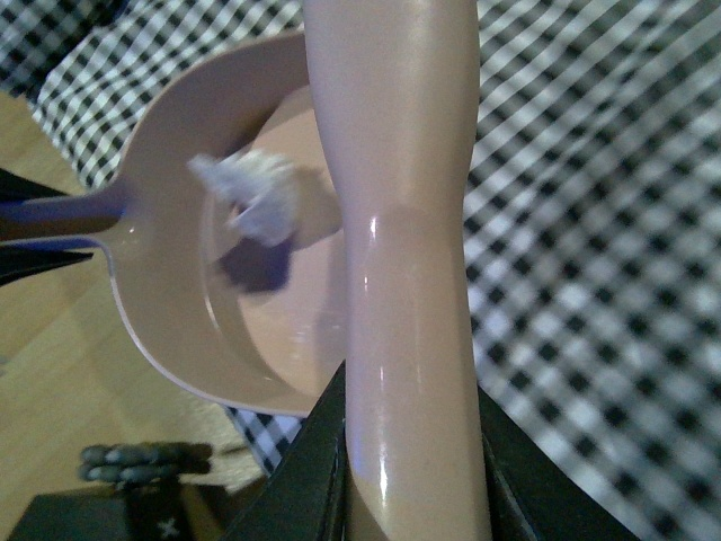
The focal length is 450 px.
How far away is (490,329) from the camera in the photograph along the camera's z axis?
21.4 centimetres

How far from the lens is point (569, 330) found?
0.206 m

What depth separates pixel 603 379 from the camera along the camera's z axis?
196 mm

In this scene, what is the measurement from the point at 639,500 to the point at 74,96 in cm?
44.4

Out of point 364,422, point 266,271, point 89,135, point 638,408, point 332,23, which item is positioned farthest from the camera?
point 89,135

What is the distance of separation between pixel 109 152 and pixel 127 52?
0.080 meters

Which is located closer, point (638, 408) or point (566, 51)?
point (638, 408)

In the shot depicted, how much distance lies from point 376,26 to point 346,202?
0.037m

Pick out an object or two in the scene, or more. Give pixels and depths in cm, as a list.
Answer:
- trash [254, 197]: 21.2 cm
- dustpan [193, 317]: 22.9 cm

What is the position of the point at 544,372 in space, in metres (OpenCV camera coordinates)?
(0.084, 0.044, 0.204)

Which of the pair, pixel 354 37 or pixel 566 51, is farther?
pixel 566 51

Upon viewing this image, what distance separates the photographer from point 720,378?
0.182 metres

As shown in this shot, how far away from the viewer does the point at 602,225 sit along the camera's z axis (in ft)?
0.694

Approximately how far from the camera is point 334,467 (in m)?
0.070

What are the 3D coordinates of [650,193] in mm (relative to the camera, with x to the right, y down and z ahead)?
(137, -39, 210)

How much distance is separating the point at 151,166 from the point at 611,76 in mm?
241

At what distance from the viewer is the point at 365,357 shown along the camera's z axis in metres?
0.078

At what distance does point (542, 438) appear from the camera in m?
0.193
